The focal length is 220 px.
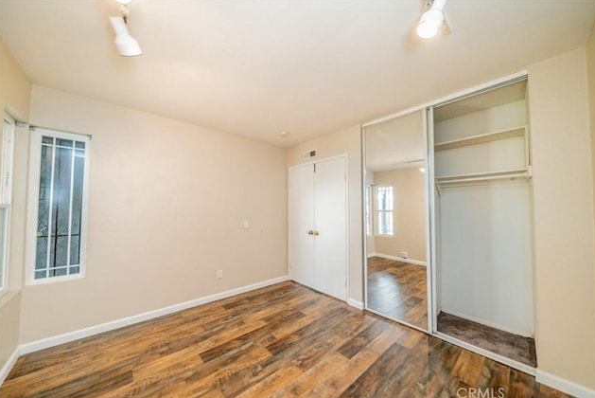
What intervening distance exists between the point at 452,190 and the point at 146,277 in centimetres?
401

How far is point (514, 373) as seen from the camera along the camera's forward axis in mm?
1869

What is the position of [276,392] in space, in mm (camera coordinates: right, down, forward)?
(-158, 1464, 1687)

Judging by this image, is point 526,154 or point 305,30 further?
point 526,154

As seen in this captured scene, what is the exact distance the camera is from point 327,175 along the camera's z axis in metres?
3.63

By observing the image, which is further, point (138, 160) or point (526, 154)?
point (138, 160)

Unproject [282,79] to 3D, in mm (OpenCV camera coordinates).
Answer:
(-142, -1115, 2089)

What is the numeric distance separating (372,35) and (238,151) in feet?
8.59

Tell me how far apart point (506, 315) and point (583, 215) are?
1.43 metres

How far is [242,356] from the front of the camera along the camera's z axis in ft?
6.89

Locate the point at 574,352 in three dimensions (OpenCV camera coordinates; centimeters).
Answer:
(208, 115, 167)

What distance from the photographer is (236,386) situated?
1754 millimetres

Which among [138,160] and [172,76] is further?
[138,160]

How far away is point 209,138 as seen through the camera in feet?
11.0

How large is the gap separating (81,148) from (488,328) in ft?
16.4

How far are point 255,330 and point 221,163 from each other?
2365mm

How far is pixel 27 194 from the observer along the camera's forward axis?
7.12 ft

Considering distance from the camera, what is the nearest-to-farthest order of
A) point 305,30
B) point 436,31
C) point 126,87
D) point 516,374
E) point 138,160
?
point 436,31 < point 305,30 < point 516,374 < point 126,87 < point 138,160

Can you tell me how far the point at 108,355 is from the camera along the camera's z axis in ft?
6.93

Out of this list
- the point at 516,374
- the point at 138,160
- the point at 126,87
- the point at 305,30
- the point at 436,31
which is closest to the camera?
the point at 436,31

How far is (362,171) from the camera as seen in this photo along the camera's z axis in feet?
10.4

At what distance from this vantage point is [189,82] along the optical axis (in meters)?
2.16

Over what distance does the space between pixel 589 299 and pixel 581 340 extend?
32 cm
